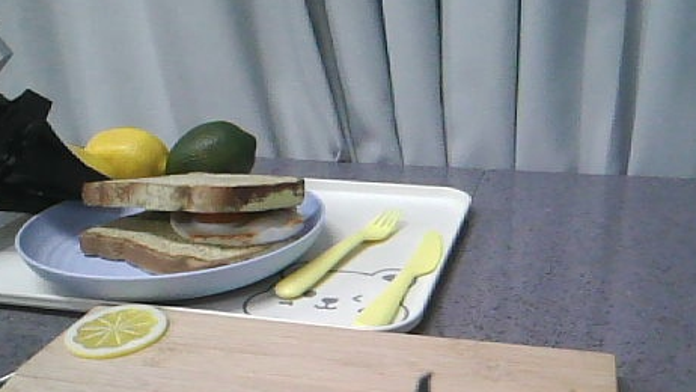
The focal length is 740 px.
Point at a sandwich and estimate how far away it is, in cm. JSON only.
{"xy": [199, 222], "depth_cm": 53.1}
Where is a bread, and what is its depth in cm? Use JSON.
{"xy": [186, 192], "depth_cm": 51.1}
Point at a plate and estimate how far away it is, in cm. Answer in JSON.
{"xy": [45, 241], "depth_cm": 55.5}
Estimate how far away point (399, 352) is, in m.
0.425
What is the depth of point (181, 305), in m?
0.511
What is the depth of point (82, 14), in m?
0.822
